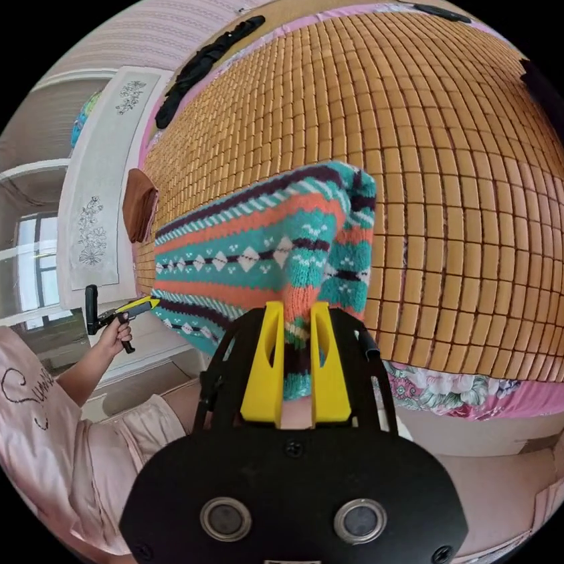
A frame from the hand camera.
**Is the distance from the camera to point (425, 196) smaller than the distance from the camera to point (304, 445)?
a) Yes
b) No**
b)

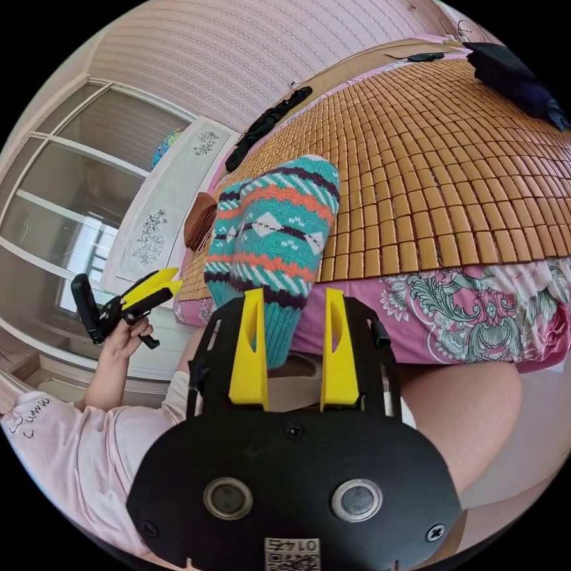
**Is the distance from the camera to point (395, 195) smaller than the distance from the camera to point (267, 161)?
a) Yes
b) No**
a)

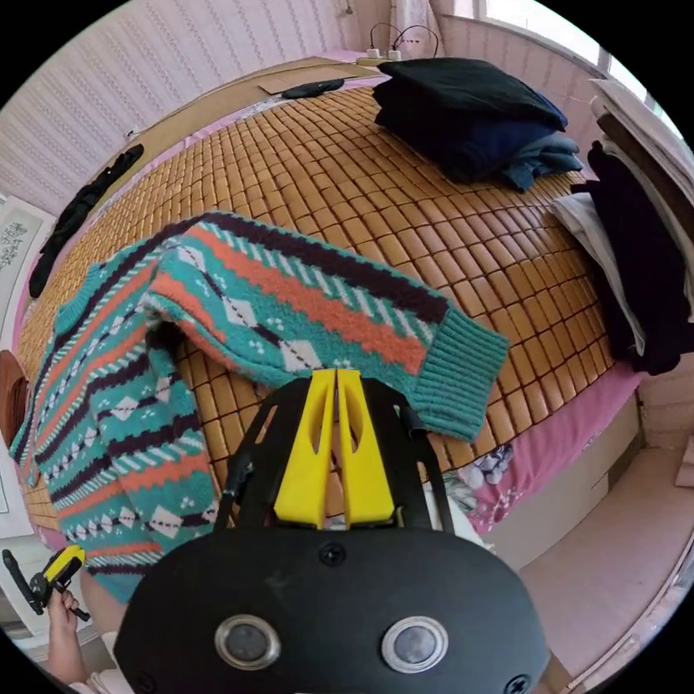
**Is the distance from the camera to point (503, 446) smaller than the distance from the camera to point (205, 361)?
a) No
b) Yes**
b)

